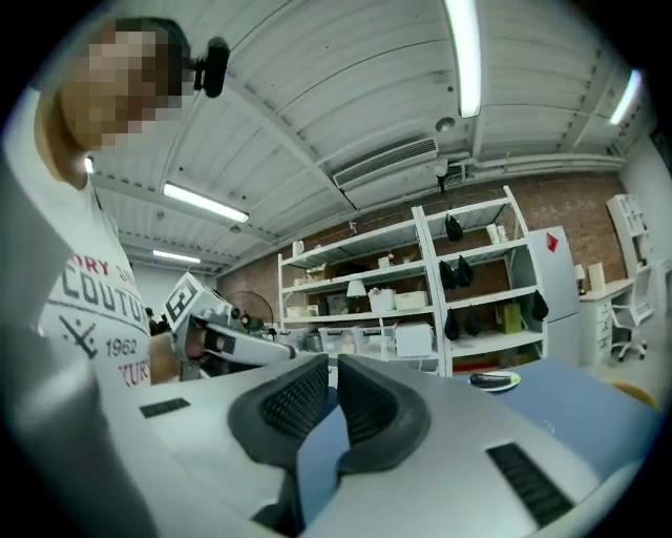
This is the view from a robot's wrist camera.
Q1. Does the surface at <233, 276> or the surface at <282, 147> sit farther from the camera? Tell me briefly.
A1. The surface at <233, 276> is further.

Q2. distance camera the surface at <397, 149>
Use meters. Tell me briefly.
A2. The depth is 1.38 meters.

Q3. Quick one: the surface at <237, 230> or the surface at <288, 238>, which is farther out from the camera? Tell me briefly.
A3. It's the surface at <288, 238>.

